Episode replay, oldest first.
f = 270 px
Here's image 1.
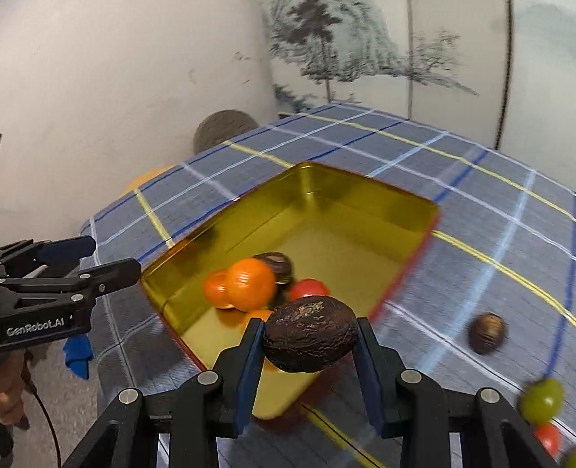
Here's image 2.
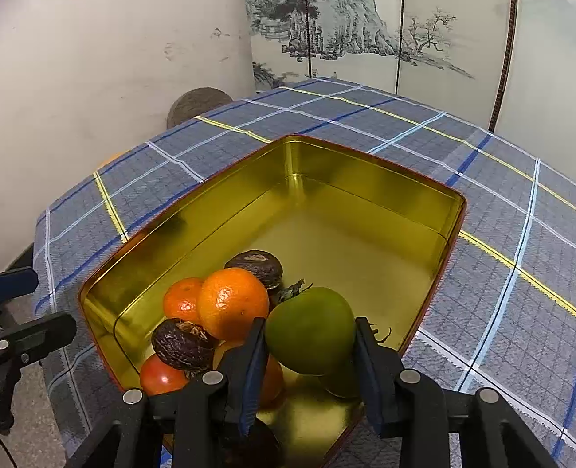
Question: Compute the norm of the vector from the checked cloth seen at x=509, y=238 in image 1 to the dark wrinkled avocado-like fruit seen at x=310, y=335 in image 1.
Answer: The distance is about 29.4 cm.

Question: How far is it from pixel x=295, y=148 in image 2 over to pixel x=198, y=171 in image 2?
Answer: Estimated: 13.5 cm.

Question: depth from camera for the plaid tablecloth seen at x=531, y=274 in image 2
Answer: It's 17.0 cm away.

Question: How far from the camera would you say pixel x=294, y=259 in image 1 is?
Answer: Approximately 27.3 cm.

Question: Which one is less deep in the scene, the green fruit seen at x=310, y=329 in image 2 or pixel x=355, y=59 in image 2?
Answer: The green fruit seen at x=310, y=329 in image 2 is closest.

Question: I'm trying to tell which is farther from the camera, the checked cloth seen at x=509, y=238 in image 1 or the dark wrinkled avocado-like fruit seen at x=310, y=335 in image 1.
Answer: The checked cloth, I'd say.

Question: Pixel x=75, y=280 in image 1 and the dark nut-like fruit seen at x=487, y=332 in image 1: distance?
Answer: approx 27.8 cm

